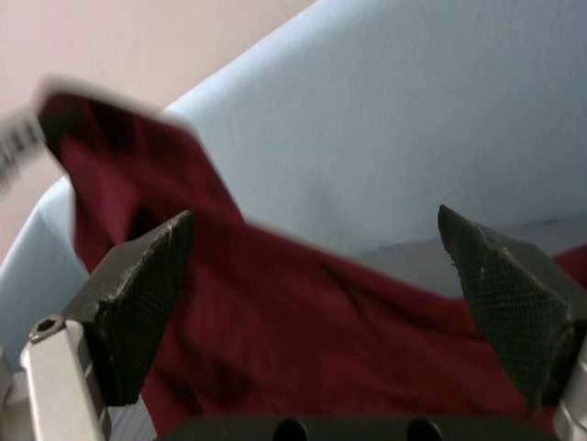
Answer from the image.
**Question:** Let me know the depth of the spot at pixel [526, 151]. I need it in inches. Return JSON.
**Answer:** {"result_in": 18}

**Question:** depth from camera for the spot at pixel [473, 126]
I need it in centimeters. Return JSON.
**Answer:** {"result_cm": 47}

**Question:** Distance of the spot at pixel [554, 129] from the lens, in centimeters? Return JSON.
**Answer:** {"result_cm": 43}

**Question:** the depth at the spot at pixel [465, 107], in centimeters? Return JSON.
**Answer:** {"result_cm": 46}

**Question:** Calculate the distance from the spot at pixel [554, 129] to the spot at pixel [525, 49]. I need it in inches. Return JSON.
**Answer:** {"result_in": 4}

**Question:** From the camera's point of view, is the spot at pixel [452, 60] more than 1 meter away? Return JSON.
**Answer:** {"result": false}

